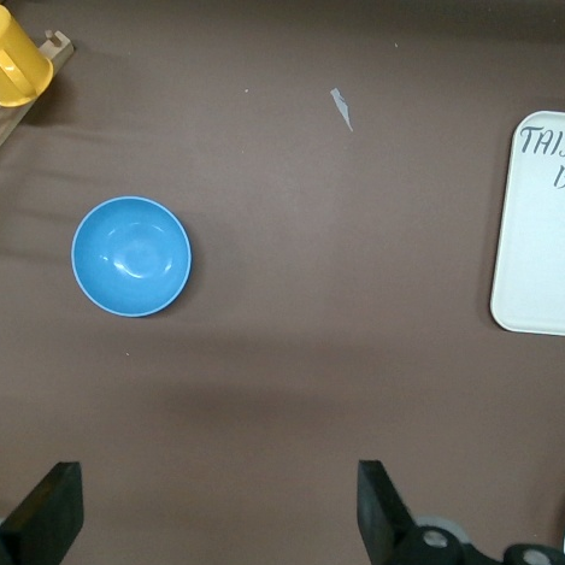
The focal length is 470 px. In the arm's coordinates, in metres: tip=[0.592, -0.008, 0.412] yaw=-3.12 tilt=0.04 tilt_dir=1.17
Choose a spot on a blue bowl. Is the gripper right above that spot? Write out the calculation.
Blue bowl: pixel (130, 255)
Going straight down, the gripper lands at: (248, 302)
Error right in the image ≈ -0.140 m
Error up in the image ≈ 0.059 m
Image right, in the arm's axes = (cos(yaw), sin(yaw)) = (cos(-3.12), sin(-3.12)) = (-1.000, -0.022)
Image up, in the arm's axes = (-sin(yaw), cos(yaw)) = (0.022, -1.000)
Move = error right * image right + error up * image up = -0.140 * (-1.000, -0.022) + 0.059 * (0.022, -1.000) = (0.141, -0.056) m
New position = tip + move = (0.592, -0.008) + (0.141, -0.056) = (0.733, -0.064) m
Distance to move = sqrt(0.141^2 + (-0.056)^2) = 0.152 m
Lined up (within 0.02 m)? 0.152 >= 0.02, so no
